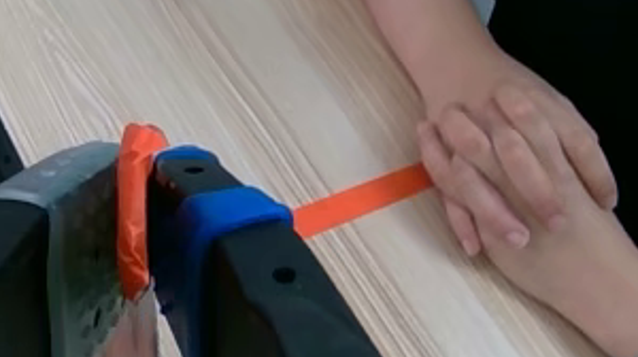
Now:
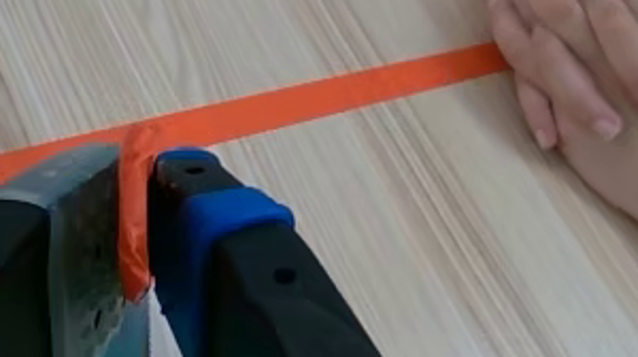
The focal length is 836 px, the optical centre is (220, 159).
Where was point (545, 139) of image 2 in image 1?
[470, 246]
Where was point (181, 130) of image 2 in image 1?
hidden
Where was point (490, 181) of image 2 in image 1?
[426, 288]
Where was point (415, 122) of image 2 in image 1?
[360, 242]
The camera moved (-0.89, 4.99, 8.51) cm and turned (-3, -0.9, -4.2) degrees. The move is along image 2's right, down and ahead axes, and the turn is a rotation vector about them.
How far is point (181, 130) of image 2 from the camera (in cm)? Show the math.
Match in image 1: hidden, so can't triangulate
Estimated depth: about 37.2 cm
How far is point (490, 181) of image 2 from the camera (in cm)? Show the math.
Match in image 1: (426, 288)
Lens distortion: small
Corrected for the turn = (426, 288) rotated by (3, 0.9, 4.2) degrees = (430, 259)
Shift in y = 259 - 181 = 78 px
Pixels from centre = 259 - 159 = 100 px
Depth = (focal length * move down - pixels from centre * move ahead) / shift = (836 * 4.99 - 100 * 8.51) / 78 = (4171.64 - 851) / 78 = 3320.64 / 78 = 42.6 cm
